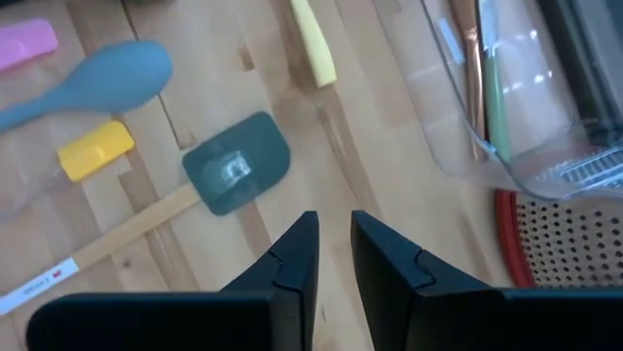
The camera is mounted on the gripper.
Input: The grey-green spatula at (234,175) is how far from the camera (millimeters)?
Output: Looks like 267 mm.
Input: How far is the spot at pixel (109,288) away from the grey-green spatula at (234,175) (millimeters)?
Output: Around 143 mm, point to point.
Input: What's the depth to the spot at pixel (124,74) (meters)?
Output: It's roughly 0.265 m from the lens.
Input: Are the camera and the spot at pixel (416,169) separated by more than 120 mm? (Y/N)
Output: Y
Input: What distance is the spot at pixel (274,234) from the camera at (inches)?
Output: About 10.9 in.
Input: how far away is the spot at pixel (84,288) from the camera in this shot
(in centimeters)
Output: Around 26.6 cm.
